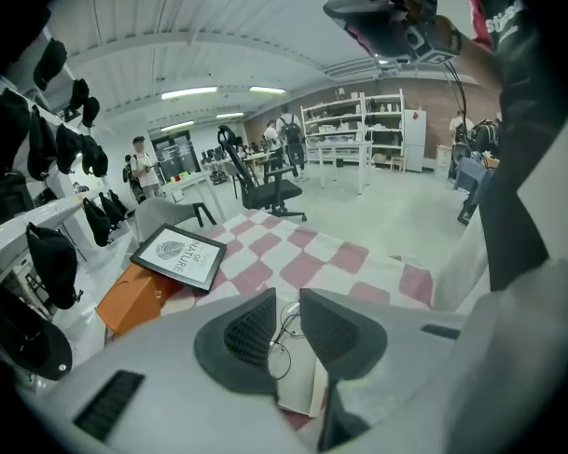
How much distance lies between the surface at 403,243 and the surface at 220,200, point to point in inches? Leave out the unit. 128.0
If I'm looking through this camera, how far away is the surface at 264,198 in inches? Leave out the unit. 48.7
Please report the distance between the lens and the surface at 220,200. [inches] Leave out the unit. 116.6
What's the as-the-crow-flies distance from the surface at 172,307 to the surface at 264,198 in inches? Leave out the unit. 42.9
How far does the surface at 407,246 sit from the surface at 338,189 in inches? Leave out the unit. 60.7
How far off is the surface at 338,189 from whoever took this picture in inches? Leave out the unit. 91.4
